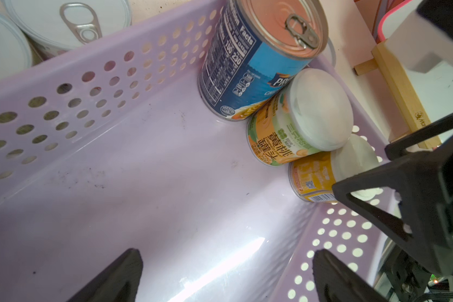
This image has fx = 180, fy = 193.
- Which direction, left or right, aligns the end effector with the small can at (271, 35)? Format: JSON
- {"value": "right"}
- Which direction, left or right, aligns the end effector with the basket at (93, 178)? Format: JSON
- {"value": "left"}
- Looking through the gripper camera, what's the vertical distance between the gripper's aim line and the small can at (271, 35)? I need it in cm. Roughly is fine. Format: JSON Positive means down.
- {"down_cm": -10}
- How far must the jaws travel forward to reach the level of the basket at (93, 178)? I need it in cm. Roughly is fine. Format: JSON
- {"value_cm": 7}
